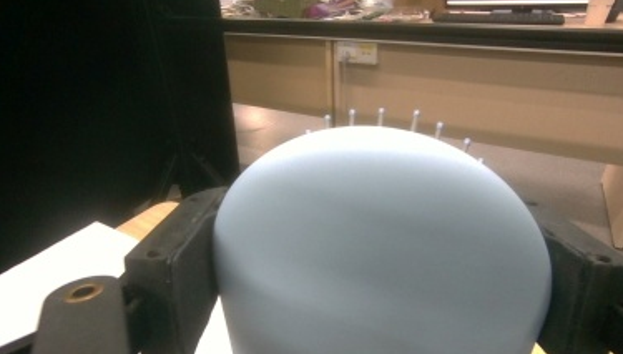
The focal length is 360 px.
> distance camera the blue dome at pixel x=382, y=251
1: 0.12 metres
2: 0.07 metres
2
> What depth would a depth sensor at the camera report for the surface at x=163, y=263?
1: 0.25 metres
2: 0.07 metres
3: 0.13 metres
2
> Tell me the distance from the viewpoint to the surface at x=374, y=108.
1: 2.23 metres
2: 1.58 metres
2
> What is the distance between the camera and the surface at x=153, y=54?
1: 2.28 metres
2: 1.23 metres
2
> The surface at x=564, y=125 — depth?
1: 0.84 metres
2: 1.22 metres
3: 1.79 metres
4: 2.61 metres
2
